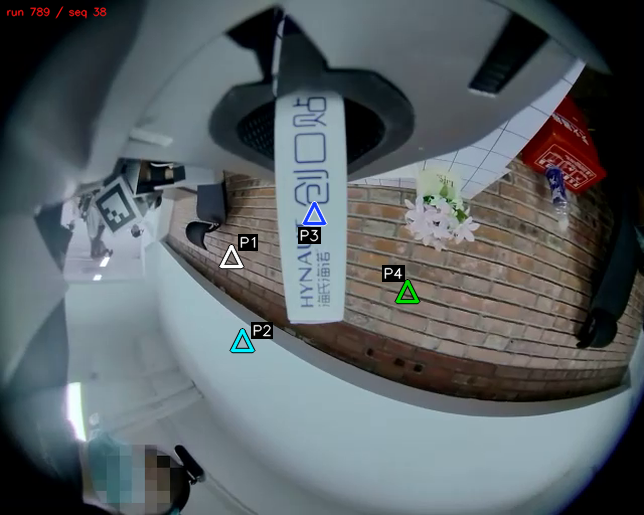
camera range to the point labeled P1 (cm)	90
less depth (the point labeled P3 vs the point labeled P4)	point labeled P3
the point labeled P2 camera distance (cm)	65
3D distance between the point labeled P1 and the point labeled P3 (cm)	101
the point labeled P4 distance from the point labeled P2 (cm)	77
